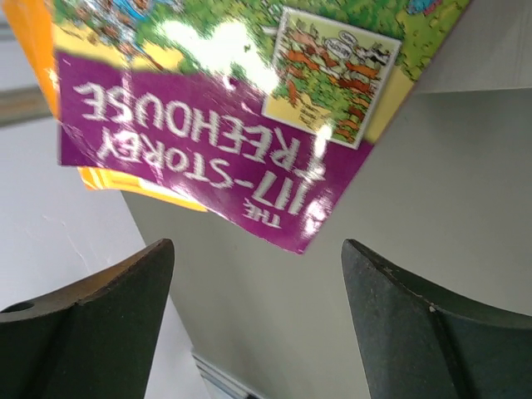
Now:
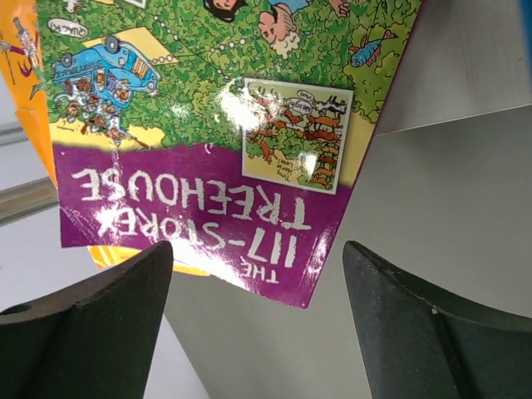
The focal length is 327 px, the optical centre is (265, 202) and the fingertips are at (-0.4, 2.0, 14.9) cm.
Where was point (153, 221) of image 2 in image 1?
[158, 150]
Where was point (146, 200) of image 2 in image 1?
[154, 127]
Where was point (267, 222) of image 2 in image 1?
[279, 167]
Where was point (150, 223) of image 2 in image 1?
[156, 152]
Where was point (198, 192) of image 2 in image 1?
[211, 126]
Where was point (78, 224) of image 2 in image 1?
[77, 143]
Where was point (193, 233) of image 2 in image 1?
[199, 168]
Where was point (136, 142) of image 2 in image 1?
[151, 62]
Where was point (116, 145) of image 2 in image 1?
[128, 61]
